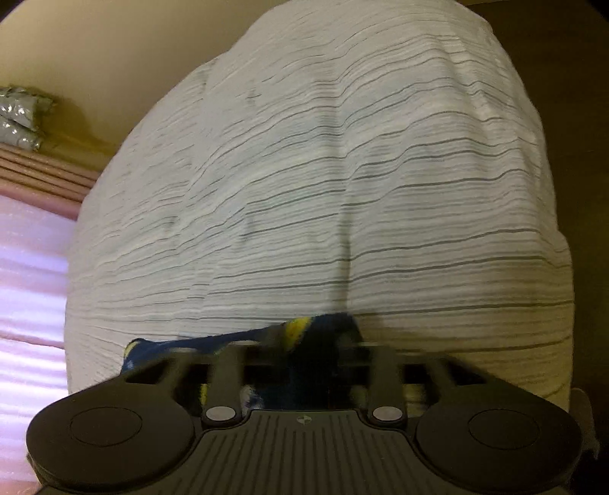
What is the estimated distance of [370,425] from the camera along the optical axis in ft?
0.181

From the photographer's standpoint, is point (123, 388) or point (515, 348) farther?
point (515, 348)

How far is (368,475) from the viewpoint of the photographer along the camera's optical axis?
0.040 meters

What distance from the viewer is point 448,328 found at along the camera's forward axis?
13.8 centimetres

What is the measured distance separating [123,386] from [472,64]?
259 mm

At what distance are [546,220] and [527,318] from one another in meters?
0.056

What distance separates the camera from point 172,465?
3.9 centimetres

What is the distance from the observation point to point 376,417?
2.22 inches

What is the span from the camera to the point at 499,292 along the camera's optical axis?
12.2cm

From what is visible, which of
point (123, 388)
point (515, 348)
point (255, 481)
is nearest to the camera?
point (255, 481)

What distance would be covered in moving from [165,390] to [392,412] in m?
0.057

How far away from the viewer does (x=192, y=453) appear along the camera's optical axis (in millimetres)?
44

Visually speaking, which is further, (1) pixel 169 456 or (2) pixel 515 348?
(2) pixel 515 348

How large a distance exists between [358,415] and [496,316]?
10.8cm

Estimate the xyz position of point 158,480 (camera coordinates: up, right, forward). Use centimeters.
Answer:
(-3.9, -2.6, 3.5)

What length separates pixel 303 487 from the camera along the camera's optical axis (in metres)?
0.038

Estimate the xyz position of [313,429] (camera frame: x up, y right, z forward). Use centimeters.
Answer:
(-3.6, 0.2, 5.4)

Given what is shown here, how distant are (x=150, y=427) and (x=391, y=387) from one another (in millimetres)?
60

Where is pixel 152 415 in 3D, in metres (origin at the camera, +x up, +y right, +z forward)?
(-0.035, -0.034, 0.052)

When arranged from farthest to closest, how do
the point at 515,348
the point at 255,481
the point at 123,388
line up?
the point at 515,348 → the point at 123,388 → the point at 255,481

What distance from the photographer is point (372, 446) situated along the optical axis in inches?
1.87

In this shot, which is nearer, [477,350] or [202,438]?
[202,438]
